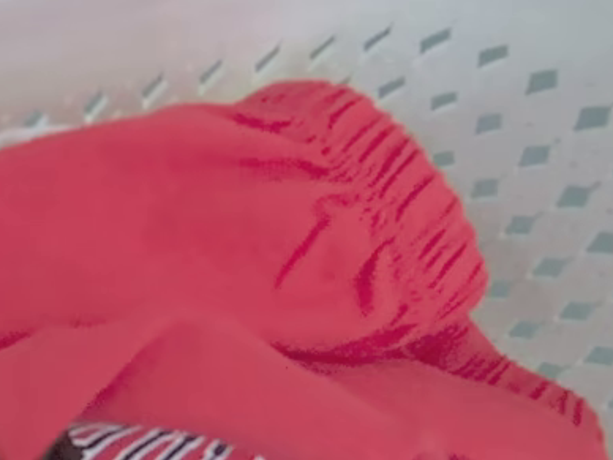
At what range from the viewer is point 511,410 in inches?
6.14

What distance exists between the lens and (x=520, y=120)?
18.6 cm

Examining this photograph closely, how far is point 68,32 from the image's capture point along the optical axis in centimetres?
13.1

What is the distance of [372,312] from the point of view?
13.8cm

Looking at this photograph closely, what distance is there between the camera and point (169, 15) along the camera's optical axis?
0.14 m

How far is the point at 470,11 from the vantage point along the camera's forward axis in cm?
17.2

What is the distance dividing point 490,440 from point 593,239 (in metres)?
0.06

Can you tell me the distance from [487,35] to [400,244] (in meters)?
0.05

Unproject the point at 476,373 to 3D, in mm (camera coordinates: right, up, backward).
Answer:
(32, -29, -167)

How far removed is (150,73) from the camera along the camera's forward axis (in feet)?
0.50

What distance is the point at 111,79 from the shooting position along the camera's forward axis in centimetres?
14.7

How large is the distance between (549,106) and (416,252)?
5.2cm

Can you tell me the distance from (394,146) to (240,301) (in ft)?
0.13

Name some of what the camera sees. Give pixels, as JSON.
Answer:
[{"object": "clothing", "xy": [125, 253]}]

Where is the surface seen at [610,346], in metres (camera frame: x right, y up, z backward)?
(0.064, -0.027, -0.195)
